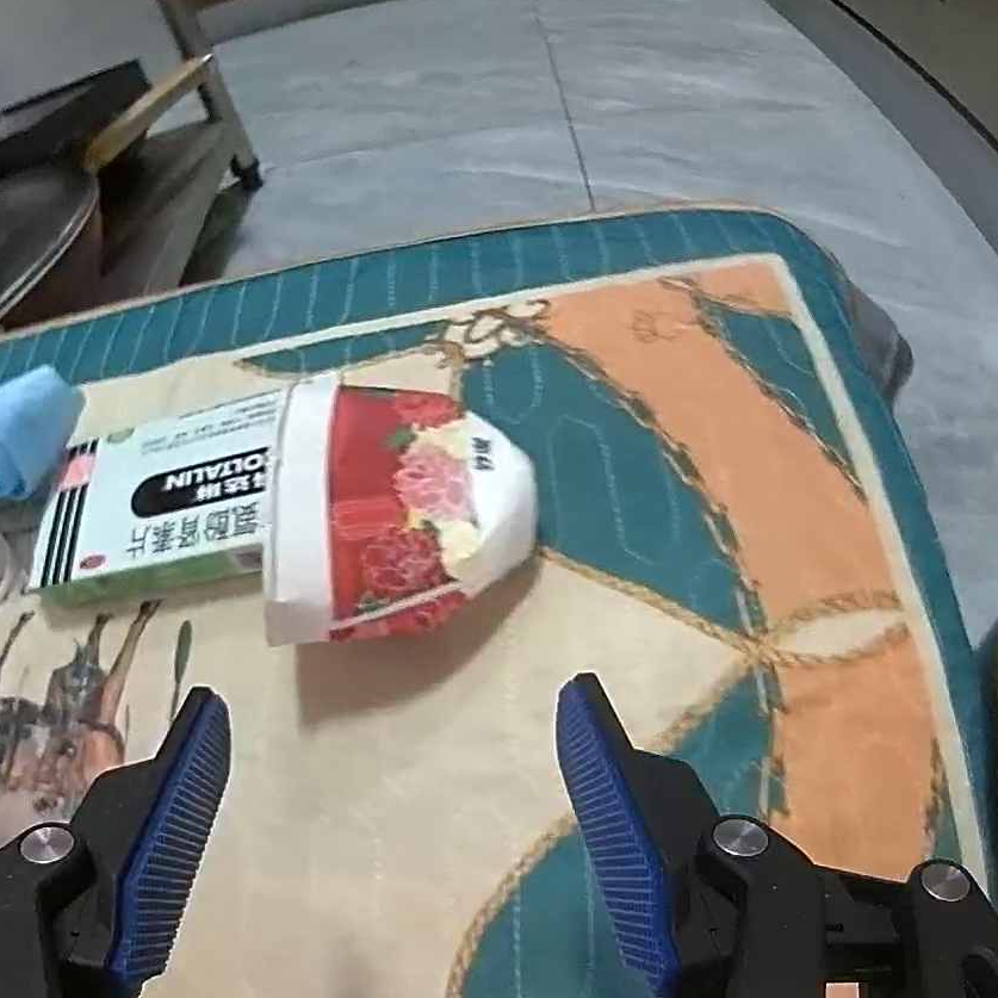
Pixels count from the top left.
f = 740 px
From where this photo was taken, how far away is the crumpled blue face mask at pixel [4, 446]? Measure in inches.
9.9in
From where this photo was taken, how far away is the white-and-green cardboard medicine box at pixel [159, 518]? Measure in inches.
10.0in
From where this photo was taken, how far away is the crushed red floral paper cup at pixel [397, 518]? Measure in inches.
8.3in
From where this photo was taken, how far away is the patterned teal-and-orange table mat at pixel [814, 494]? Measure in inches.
8.3in
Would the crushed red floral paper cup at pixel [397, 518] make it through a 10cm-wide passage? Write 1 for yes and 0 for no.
1
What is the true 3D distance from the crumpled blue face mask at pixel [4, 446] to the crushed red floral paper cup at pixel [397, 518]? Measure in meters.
0.157m
